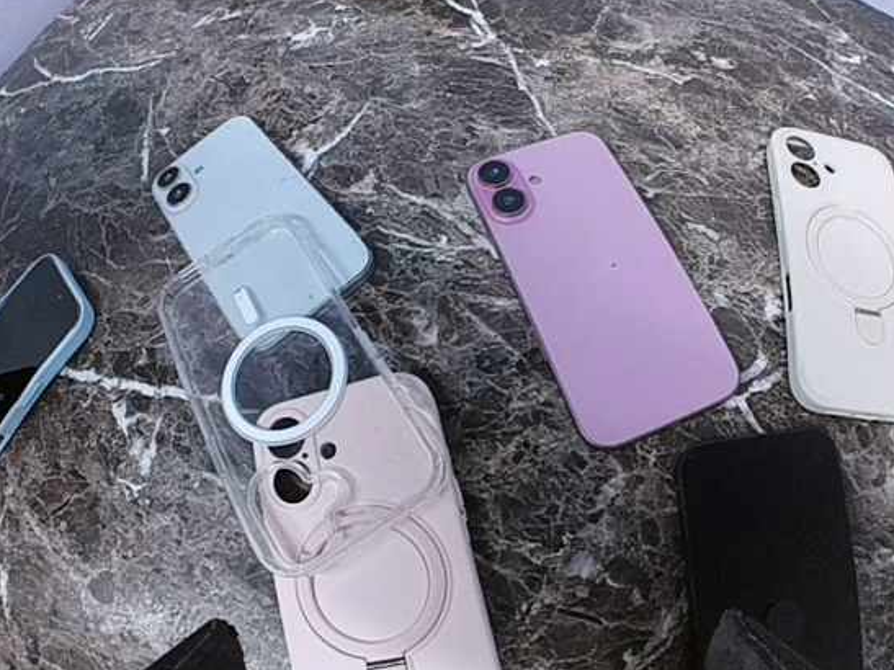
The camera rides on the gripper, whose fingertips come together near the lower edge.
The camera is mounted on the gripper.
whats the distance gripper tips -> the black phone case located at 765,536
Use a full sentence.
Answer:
The fingertips are 14.3 cm from the black phone case located at 765,536.
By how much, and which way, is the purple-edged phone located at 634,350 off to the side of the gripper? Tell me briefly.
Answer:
Just about 6.1 cm to the right.
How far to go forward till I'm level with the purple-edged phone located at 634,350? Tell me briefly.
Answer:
Approx. 13.5 cm.
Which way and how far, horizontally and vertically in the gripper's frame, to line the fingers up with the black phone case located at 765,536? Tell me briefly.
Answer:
Shift 10.9 cm to the right and 4.8 cm down.
